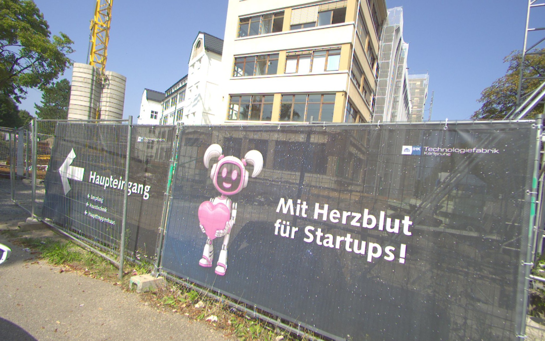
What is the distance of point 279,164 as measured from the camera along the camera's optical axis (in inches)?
108

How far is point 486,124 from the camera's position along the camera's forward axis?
1955mm

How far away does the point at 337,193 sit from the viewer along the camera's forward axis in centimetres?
244

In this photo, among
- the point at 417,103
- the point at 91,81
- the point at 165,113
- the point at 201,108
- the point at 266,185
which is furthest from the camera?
the point at 165,113

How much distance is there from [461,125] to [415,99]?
36 centimetres

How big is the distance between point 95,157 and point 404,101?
452cm

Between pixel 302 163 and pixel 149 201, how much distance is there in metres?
2.23

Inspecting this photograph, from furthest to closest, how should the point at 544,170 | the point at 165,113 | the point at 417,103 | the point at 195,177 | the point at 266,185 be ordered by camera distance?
the point at 165,113 > the point at 195,177 > the point at 266,185 > the point at 417,103 > the point at 544,170

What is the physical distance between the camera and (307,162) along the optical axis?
103 inches

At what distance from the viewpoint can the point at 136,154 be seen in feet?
13.0

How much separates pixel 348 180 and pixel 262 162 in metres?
0.90

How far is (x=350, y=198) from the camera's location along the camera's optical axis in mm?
2368

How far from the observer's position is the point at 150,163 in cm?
379

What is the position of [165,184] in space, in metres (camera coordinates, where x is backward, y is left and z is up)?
(-3.61, 1.40, -0.08)

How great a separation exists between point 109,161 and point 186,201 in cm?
170

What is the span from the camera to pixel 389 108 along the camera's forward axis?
2194 mm

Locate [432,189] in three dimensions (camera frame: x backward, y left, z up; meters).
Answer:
(-2.07, -1.17, -0.08)

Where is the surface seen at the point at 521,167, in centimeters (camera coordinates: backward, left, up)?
(-181, -160, 6)

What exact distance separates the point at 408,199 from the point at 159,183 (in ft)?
9.57

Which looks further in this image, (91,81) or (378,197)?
(91,81)

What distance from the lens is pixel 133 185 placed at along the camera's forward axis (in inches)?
157

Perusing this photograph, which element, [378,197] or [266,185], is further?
[266,185]

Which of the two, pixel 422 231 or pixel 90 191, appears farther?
pixel 90 191
